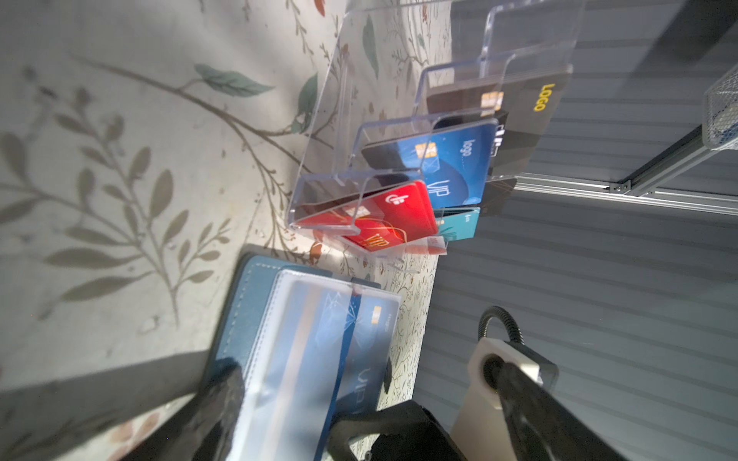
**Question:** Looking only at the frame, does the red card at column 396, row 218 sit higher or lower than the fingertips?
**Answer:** higher

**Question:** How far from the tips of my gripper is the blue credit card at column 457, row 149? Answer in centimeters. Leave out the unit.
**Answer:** 9.4

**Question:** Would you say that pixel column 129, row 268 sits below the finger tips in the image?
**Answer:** no

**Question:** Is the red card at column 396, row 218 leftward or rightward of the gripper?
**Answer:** right

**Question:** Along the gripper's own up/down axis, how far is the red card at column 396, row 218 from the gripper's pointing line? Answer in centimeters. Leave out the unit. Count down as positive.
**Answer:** -3.5

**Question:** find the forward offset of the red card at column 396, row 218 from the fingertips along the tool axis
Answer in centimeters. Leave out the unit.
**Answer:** 5.8

